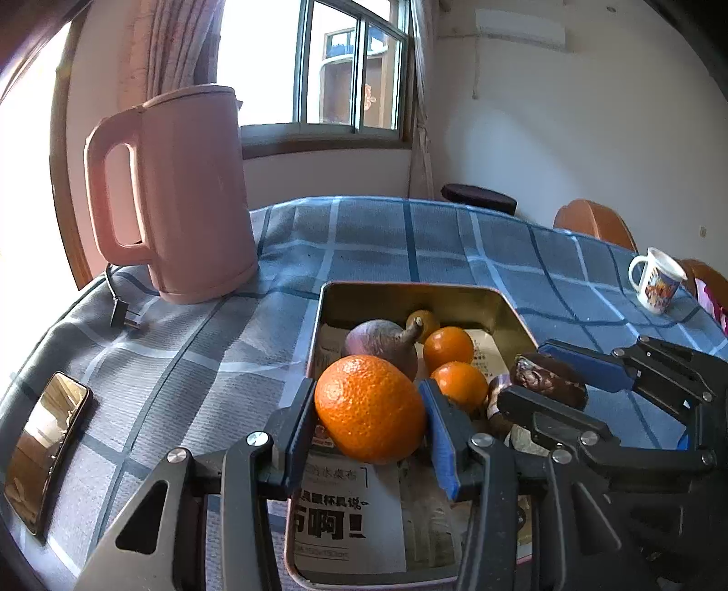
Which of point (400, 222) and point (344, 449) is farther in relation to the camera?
point (400, 222)

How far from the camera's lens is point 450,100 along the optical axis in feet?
6.295

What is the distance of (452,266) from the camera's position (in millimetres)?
340

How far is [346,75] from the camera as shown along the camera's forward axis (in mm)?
1303

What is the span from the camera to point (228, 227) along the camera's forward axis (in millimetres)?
264

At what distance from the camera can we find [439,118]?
2074 mm

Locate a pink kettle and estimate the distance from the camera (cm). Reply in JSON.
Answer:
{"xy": [181, 195], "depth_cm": 21.0}

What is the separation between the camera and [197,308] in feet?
0.837

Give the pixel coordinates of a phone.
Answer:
[46,450]

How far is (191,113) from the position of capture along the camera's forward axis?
0.557 feet

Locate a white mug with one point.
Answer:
[657, 279]

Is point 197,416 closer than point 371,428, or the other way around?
point 371,428

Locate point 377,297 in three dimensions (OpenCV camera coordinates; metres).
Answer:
(0.009, -0.013, 0.226)

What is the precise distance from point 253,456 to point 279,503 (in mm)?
79

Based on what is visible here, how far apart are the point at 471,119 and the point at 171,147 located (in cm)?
261.5

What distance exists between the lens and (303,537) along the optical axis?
9.7 cm

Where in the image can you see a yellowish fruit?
(427, 318)

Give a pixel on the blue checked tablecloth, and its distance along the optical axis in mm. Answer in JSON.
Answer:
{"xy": [455, 245], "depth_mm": 364}

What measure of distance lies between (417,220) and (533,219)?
2354 mm

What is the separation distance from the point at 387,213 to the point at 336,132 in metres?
1.426

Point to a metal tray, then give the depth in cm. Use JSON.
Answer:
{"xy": [409, 291], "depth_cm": 22.4}

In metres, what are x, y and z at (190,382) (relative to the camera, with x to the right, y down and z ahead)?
(-0.131, 0.051, 0.174)

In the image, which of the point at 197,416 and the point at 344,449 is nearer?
the point at 344,449
